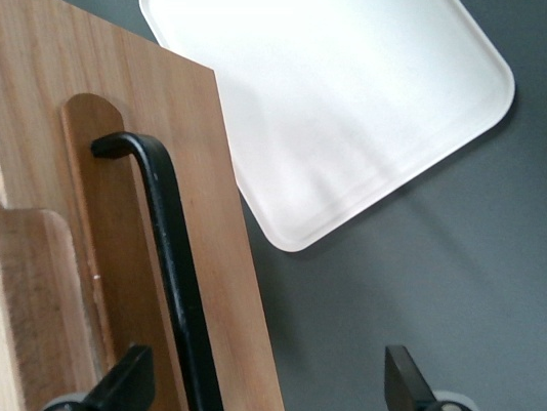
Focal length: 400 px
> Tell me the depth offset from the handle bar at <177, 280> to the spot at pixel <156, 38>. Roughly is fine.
346 mm.
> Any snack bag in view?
Nope
